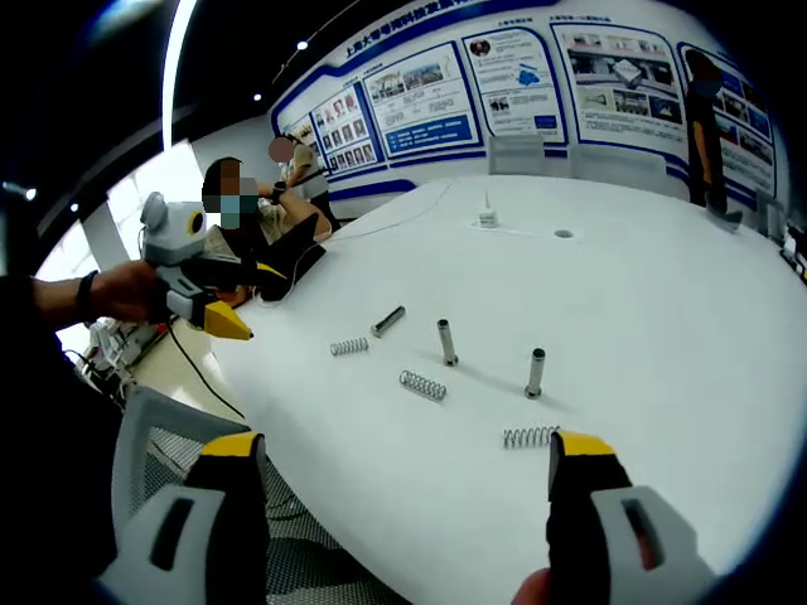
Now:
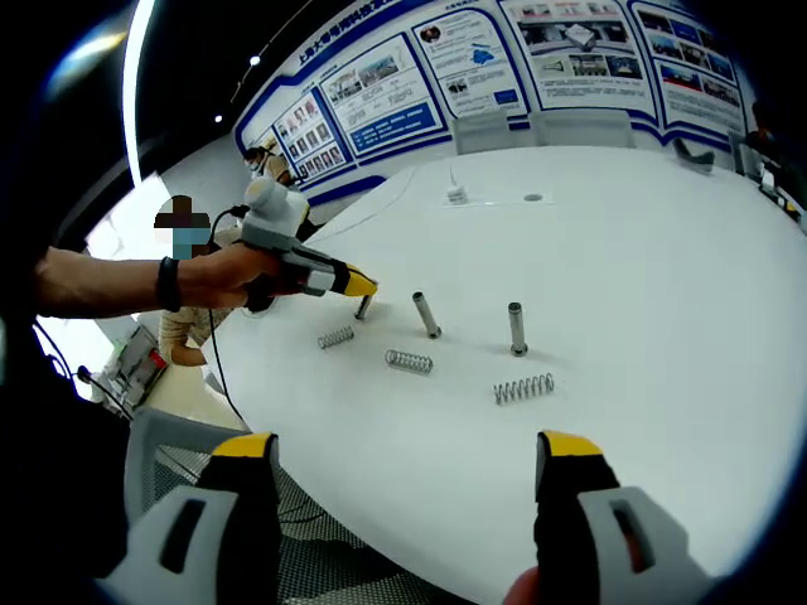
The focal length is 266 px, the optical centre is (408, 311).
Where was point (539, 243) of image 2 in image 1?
[564, 284]
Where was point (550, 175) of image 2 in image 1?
[582, 212]
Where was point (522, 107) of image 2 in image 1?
[560, 135]
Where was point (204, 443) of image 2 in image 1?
[198, 431]
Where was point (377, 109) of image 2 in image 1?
[416, 113]
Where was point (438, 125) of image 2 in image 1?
[474, 139]
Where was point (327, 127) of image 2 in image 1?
[363, 124]
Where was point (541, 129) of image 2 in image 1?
[577, 160]
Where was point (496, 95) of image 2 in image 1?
[536, 118]
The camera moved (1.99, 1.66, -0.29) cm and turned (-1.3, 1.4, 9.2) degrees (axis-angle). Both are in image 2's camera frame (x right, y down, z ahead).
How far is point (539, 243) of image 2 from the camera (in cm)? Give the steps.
Same point in image 1: (564, 284)
Lens distortion: too large to triangulate
Depth by eye: about 35.1 cm
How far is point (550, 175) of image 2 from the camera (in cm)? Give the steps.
Same point in image 1: (582, 212)
Lens distortion: too large to triangulate
Depth by eye: about 53.7 cm
